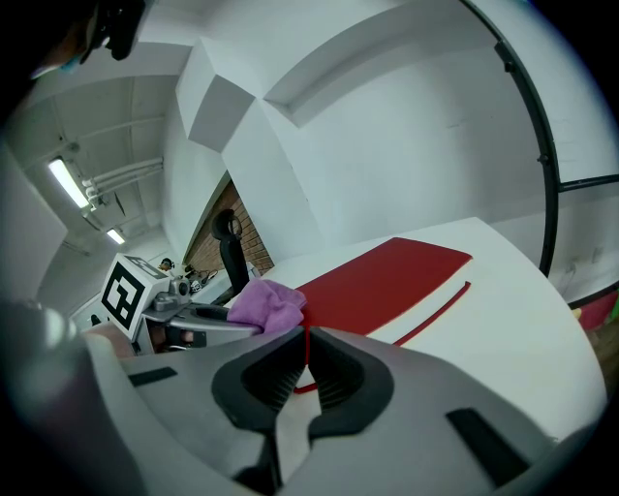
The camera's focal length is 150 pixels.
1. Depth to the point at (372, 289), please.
17.7 cm.
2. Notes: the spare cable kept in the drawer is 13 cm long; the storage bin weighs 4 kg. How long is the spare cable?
13 cm
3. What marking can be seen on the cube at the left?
It has a black-and-white square marker pattern, like a fiducial tag.
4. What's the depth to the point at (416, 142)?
39.0 cm.
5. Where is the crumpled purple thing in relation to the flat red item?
It is right next to the red item, at its left end.
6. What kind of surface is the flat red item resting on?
It is resting on a smooth white tabletop.
